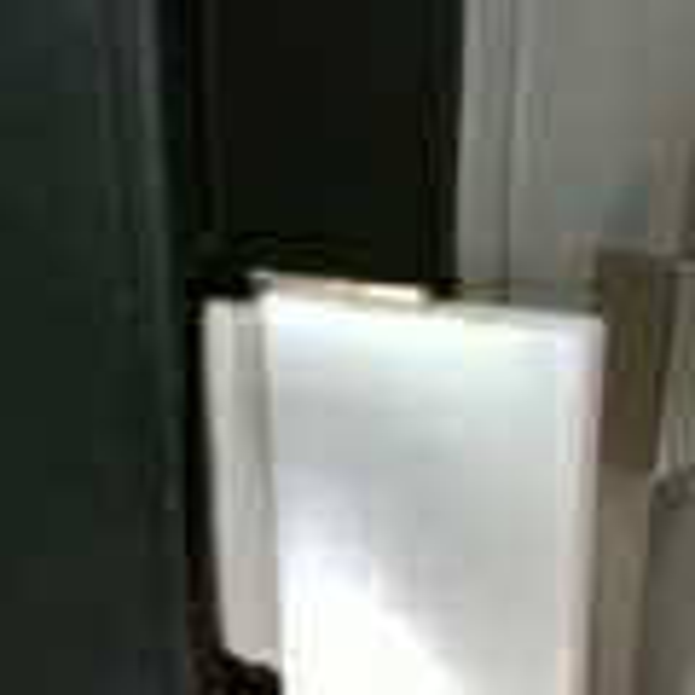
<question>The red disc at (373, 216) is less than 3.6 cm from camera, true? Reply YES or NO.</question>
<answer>I can't spot any red disc.</answer>
<question>Give the pixel coordinates of a pale flat block.</question>
<answer>(419, 506)</answer>
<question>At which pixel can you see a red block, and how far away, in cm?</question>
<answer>There isn't a red block in this view.</answer>
<question>I want to know how far the point at (611, 246) is from the point at (31, 327). (Unit: cm)</question>
<answer>9.0 cm</answer>
<question>Range to the point at (43, 194) (cm)?</question>
<answer>9.6 cm</answer>
